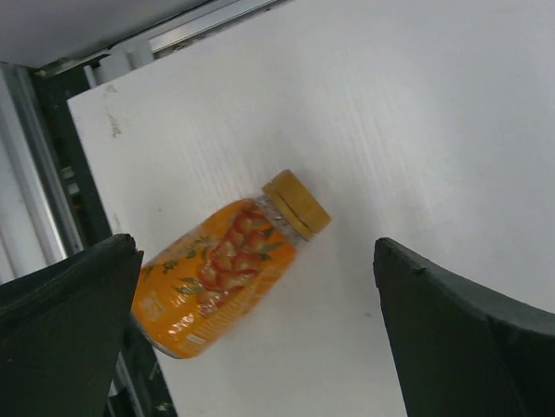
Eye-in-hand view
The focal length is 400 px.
[request] If I put my fingers on the right side of the slim orange bottle near (204, 281), from the camera's view, are they between the slim orange bottle near (204, 281) and the orange cap near (306, 216)?
[reply] yes
[request] Which direction, left or right in the image, do you nudge the slim orange bottle near (204, 281) to move it nearer the orange cap near (306, 216)?
[reply] right
[request] If you scatter-plot the objects' pixel coordinates on matplotlib's default y-up axes without inverting them, which of the orange cap near (306, 216) or the slim orange bottle near (204, 281) is plotted lower?
[reply] the orange cap
[request] If rows were numbered upward starting from the bottom edge, which of the orange cap near (306, 216) or the slim orange bottle near (204, 281) would be in a higher-numbered row?
[reply] the orange cap
